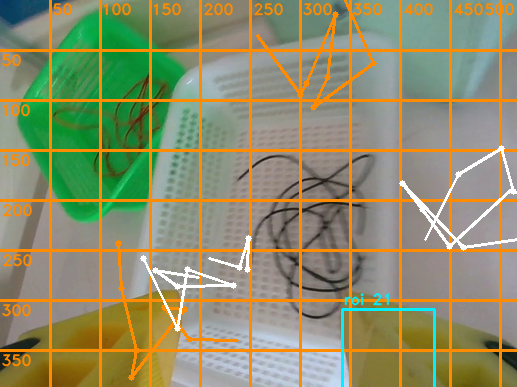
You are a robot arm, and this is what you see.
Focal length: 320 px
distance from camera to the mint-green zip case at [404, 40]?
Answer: roughly 0.290 m
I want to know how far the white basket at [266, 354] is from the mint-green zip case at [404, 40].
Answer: roughly 0.334 m
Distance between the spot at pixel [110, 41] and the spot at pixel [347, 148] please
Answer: roughly 0.503 m
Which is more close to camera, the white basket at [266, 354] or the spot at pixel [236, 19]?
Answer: the white basket at [266, 354]
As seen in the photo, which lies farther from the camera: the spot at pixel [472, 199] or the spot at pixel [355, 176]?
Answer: the spot at pixel [355, 176]
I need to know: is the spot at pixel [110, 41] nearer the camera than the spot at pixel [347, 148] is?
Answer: nope
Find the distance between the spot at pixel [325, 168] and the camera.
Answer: roughly 0.392 m
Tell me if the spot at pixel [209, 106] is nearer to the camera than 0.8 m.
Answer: yep
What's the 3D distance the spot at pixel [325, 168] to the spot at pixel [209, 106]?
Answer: roughly 0.173 m
